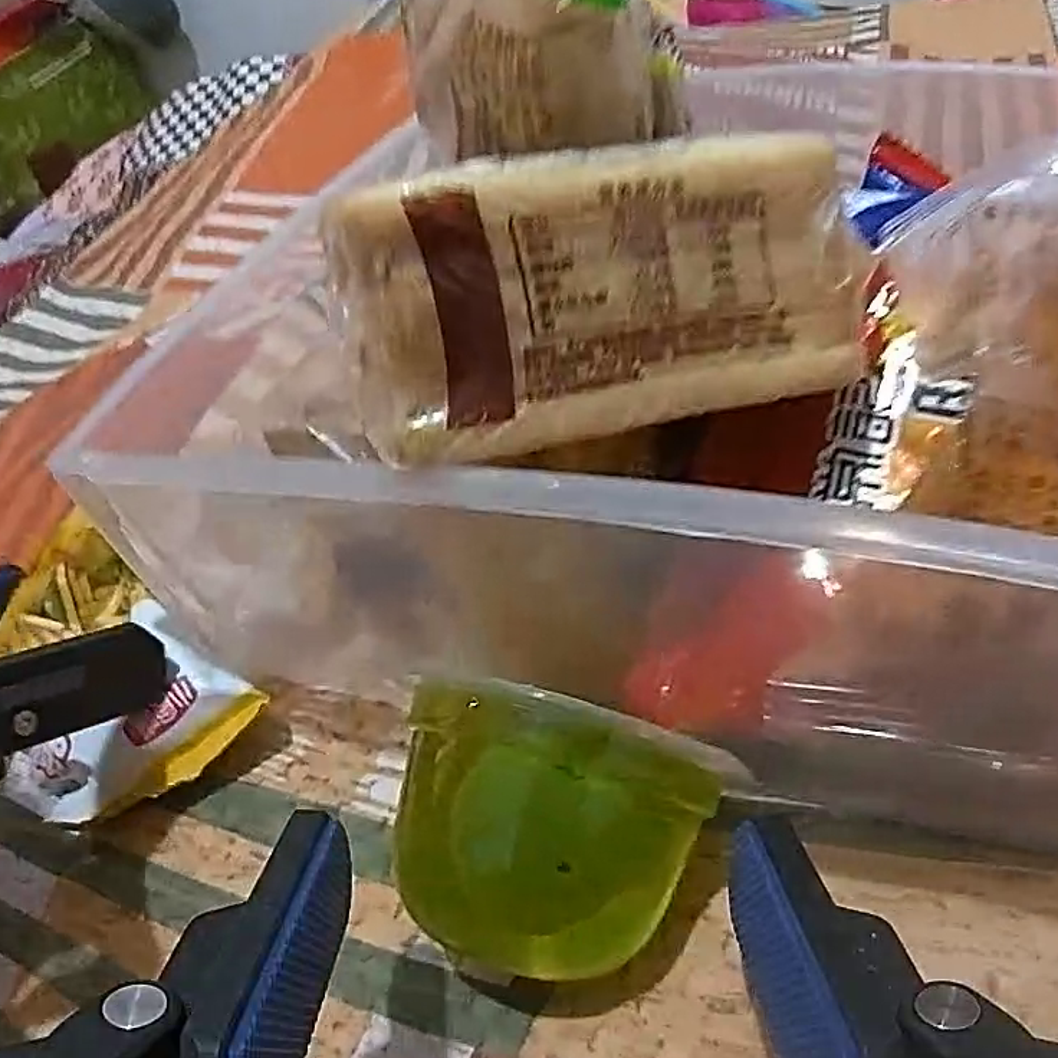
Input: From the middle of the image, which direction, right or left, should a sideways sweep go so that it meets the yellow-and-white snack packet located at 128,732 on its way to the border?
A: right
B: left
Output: B
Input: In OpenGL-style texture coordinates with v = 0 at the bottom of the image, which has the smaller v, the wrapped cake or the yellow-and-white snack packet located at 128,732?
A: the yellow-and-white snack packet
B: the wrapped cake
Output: A
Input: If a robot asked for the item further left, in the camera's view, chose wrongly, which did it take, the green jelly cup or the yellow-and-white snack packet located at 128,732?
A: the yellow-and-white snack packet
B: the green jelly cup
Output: B
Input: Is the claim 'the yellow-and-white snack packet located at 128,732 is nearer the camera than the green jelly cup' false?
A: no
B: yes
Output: B
